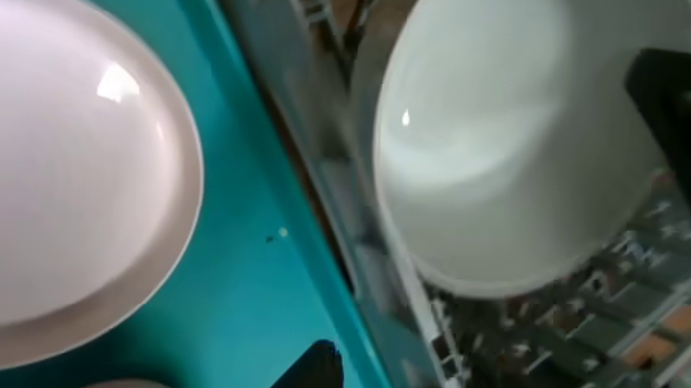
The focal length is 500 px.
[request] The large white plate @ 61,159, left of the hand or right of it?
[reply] Left.
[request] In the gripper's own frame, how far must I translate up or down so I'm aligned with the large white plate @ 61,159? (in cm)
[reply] 2.6 centimeters down.
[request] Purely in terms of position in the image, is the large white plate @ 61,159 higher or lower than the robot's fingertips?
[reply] Higher.
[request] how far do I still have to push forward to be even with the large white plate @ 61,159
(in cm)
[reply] 16.3 centimeters.
